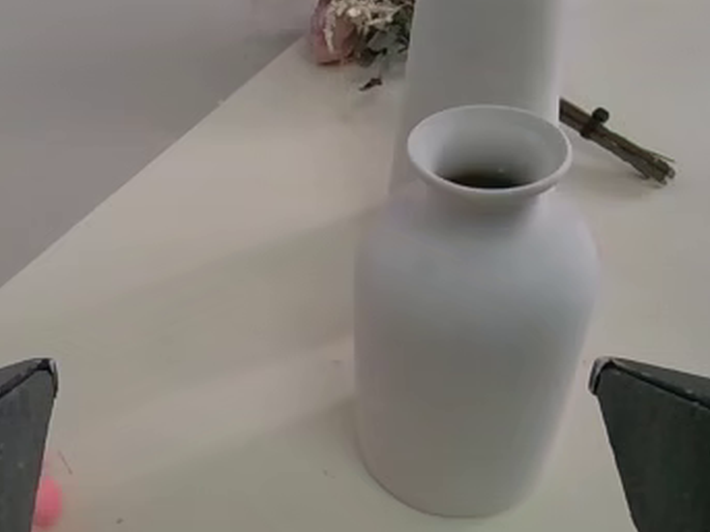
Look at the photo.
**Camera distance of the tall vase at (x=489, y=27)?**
It's about 0.337 m away.

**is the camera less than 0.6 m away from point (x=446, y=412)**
yes

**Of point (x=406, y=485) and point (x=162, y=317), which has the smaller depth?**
Point (x=406, y=485).

